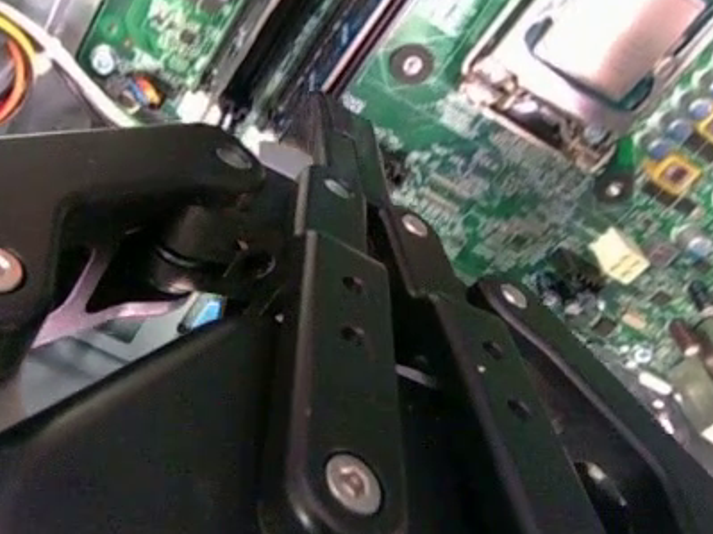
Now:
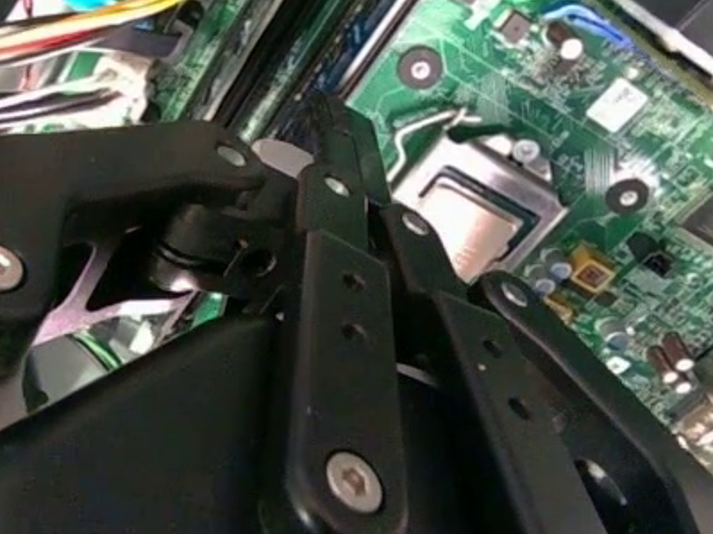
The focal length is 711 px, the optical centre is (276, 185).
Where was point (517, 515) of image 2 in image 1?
on the gripper
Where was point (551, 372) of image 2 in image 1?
on the gripper
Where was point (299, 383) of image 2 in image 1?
on the gripper
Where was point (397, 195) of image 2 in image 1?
out of view
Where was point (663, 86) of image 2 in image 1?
out of view
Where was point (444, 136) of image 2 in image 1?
out of view
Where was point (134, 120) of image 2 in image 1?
out of view
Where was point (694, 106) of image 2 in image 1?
out of view
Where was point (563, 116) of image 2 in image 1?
out of view
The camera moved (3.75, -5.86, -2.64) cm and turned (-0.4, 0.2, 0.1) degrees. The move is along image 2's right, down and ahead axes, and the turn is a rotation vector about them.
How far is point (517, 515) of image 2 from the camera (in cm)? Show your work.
Same point in image 1: it moves with the camera, so can't triangulate
Depth: about 7.1 cm
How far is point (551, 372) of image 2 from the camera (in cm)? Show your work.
Same point in image 1: it moves with the camera, so can't triangulate
Depth: about 10.9 cm
